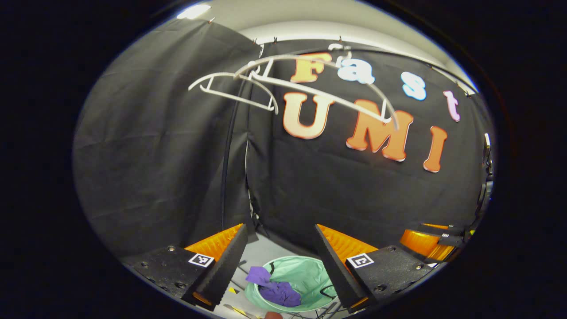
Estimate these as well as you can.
1. Which is nearer to the camera, would you say: the spot at <342, 198> or the spot at <278, 240>?
The closer one is the spot at <342, 198>.
2. I'd like the distance from the camera to the spot at <334, 146>. Roughly is fine.
The spot at <334, 146> sits about 732 mm away.
3. how far is it the spot at <334, 146> to the spot at <348, 209>
Roughly is fine.
Straight line: 427 mm.
4. The spot at <222, 139> and the spot at <342, 198>: distance? Roughly is fine.
Just about 801 mm.
5. Depth to the spot at <246, 112>, please. Roughly is fine.
The camera is 900 mm from the spot at <246, 112>.
